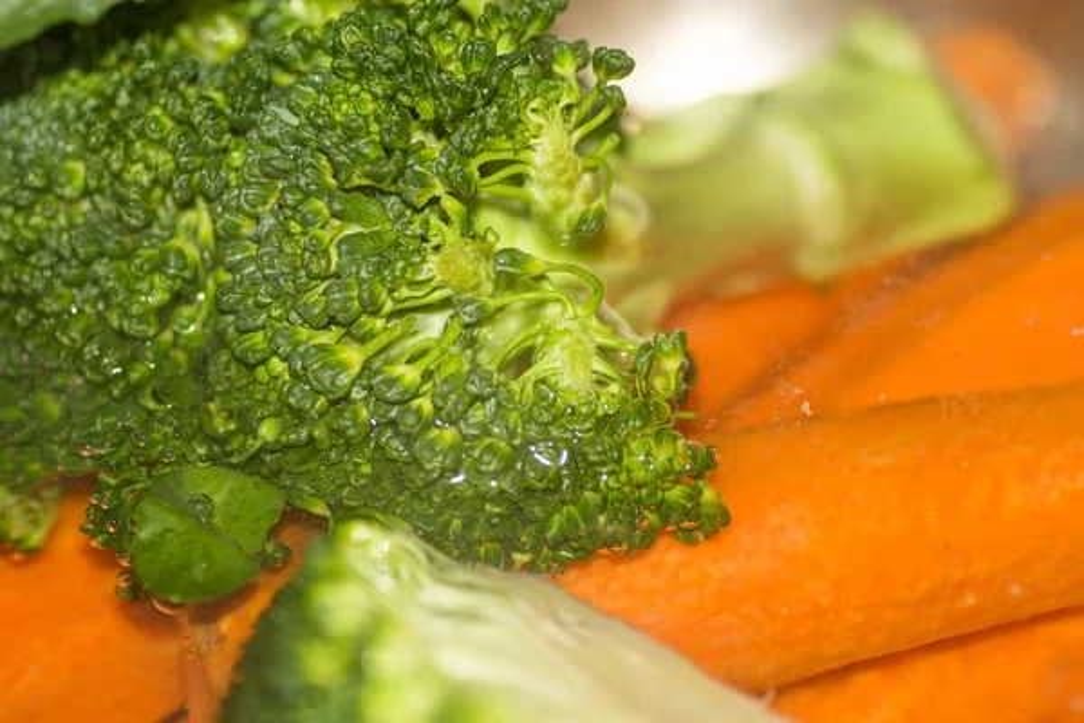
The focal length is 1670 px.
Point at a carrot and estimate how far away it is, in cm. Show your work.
Pixel: (770, 328)
Edge pixels: (698, 364), (933, 255)
Span in the image = sqrt((933 - 698)^2 + (364 - 255)^2) = 259 px
Real span: about 2.6 cm
Depth = focal length * real span / span in the image = 1670 * 2.6 / 259 = 16.8 cm
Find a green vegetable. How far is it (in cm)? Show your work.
Pixel: (804, 176)
Edge pixels: (595, 262), (971, 122)
Span in the image = sqrt((971 - 595)^2 + (262 - 122)^2) = 401 px
Real span: about 4.3 cm
Depth = focal length * real span / span in the image = 1670 * 4.3 / 401 = 17.9 cm
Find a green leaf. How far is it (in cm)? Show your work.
Pixel: (203, 532)
Edge pixels: (140, 579), (268, 483)
Span in the image = sqrt((268 - 140)^2 + (579 - 483)^2) = 160 px
Real span: about 1.3 cm
Depth = focal length * real span / span in the image = 1670 * 1.3 / 160 = 13.6 cm
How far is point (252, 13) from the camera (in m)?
0.15
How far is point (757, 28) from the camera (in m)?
0.21
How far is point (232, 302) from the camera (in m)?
0.14
